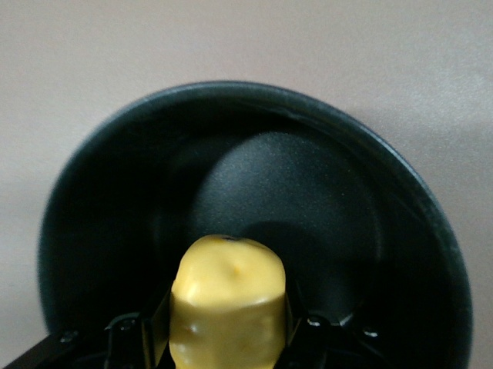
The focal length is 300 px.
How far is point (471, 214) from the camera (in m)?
0.166
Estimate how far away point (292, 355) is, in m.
0.088
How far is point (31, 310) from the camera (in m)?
0.254
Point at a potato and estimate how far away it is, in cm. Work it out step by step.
Position in the image: (227, 312)
Endpoints: (170, 302), (285, 302)
Apparent size = 285 - 170 = 115 px
Actual size ≈ 5.4 cm
Distance = focal length × actual size / apparent size = 300 × 5.4 / 115 = 14.1 cm
